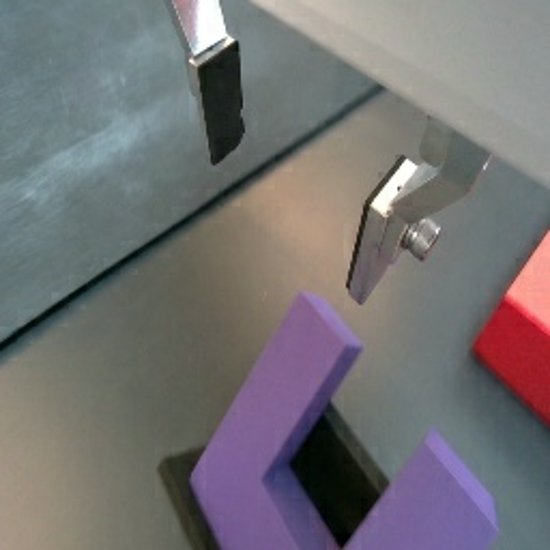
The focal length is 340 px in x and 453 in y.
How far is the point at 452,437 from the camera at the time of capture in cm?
21.9

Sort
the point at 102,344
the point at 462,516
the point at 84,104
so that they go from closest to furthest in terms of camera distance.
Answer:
the point at 462,516, the point at 102,344, the point at 84,104

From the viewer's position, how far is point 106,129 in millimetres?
283

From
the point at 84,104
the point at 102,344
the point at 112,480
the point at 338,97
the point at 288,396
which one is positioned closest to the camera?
the point at 288,396

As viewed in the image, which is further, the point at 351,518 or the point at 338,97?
the point at 338,97

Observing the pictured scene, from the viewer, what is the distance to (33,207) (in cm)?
25.9

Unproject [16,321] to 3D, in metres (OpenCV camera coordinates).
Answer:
(-0.192, 0.027, 0.252)

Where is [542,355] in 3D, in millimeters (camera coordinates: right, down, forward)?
(166, 37, 202)

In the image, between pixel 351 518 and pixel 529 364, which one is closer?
pixel 351 518

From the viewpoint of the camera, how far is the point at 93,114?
279 millimetres

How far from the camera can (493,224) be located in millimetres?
309

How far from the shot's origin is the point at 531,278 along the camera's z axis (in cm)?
21.2

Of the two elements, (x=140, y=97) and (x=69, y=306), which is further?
(x=140, y=97)

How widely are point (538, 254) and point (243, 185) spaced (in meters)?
0.243

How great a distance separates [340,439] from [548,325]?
13.6cm

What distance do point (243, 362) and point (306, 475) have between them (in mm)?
83

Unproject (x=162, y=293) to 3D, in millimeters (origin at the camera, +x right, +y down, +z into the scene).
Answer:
(-89, 12, 278)

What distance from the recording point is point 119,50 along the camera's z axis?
290 mm

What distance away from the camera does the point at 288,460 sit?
178 mm

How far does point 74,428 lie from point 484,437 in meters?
0.274

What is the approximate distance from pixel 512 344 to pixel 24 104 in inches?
14.80

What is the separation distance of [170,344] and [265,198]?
142 millimetres

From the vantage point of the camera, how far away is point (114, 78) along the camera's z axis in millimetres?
288
